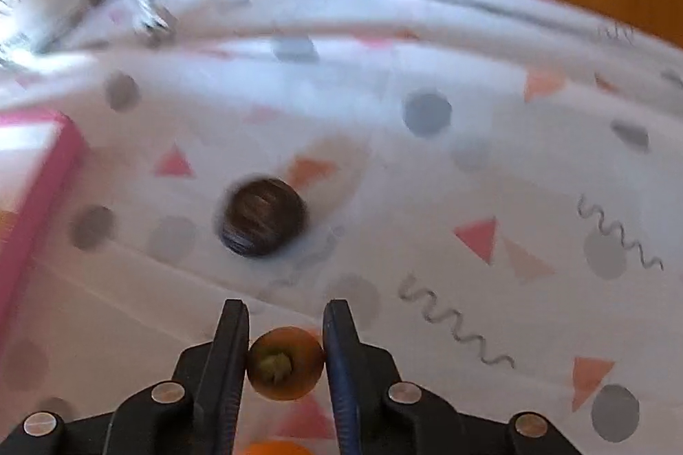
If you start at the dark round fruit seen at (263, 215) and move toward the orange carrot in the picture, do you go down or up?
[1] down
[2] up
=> [1] down
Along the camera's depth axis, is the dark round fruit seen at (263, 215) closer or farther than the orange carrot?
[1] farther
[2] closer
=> [1] farther
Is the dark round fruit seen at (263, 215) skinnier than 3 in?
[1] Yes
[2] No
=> [1] Yes
